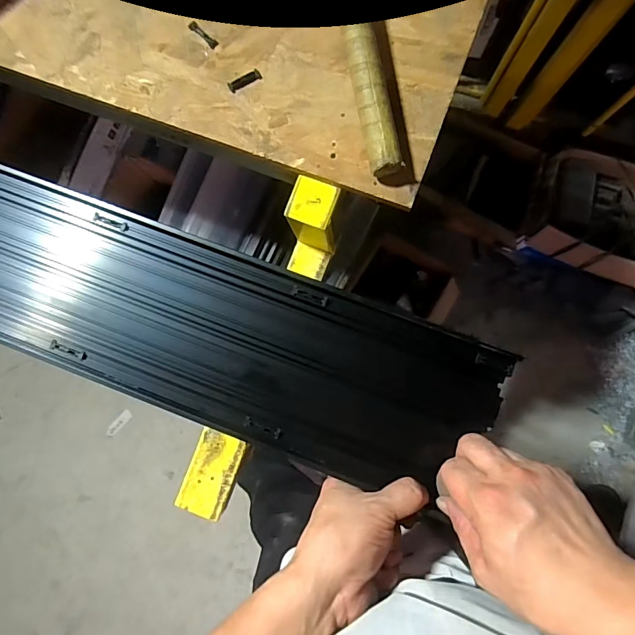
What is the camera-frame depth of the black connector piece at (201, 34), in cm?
41.0
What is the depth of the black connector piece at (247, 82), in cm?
40.4
